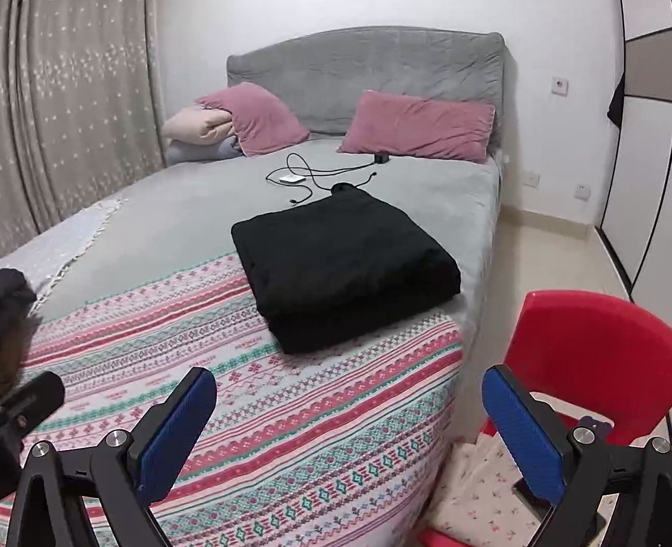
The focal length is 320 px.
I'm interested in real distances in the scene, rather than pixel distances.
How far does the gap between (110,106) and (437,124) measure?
7.812 feet

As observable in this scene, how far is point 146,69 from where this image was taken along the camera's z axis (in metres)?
1.967

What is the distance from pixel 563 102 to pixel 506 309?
119.5 cm

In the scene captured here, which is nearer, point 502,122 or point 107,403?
point 107,403

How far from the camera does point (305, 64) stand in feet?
5.425

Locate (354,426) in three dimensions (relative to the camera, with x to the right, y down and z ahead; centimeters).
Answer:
(1.9, 16.5, 32.1)

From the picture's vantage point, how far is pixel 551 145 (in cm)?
135.4

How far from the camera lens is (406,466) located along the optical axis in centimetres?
27.7

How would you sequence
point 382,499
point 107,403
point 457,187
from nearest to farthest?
point 382,499, point 107,403, point 457,187

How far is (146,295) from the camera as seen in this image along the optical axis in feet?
1.850

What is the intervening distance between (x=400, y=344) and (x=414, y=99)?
140.3 centimetres

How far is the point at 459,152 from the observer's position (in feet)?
4.159

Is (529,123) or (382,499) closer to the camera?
(382,499)

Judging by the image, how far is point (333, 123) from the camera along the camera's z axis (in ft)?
5.612

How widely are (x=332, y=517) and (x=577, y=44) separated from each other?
6.736 feet

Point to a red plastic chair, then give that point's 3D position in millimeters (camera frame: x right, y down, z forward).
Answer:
(599,359), at (346, 113, 308)

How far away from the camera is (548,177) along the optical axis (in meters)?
1.440

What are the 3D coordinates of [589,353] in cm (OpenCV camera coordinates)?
(33.3, 10.6, 31.9)
